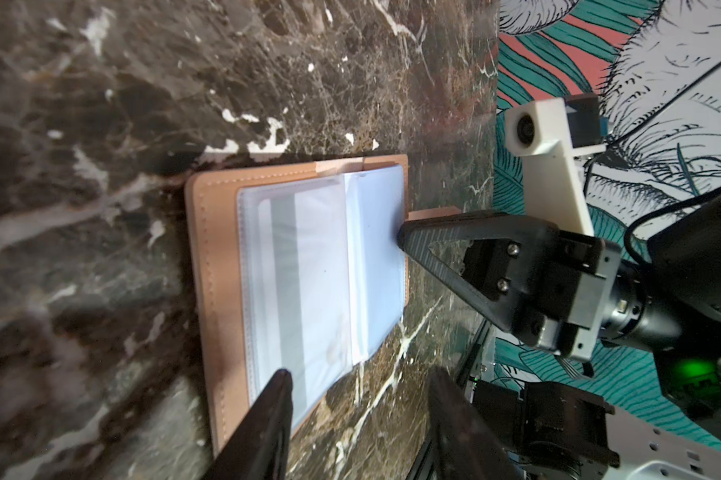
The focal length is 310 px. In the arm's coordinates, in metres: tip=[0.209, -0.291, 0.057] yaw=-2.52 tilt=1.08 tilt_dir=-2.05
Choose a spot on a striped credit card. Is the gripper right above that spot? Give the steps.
Striped credit card: pixel (297, 274)
Going straight down, the gripper lands at: (268, 355)
Error right in the picture: about 0.016 m
Error up in the picture: about 0.024 m
Picture right, in the arm's axes = (cos(yaw), sin(yaw)) = (cos(-2.52), sin(-2.52)) = (-0.813, -0.582)
Picture up, in the arm's axes = (-sin(yaw), cos(yaw)) = (0.582, -0.813)
Move = error right * picture right + error up * picture up = 0.016 * (-0.813, -0.582) + 0.024 * (0.582, -0.813) = (0.001, -0.029) m
Goal = tip + move = (0.209, -0.291) + (0.001, -0.029) = (0.210, -0.320) m
Length of the move = sqrt(0.001^2 + (-0.029)^2) = 0.029 m
Lined up (within 0.02 m)? 0.029 >= 0.02, so no
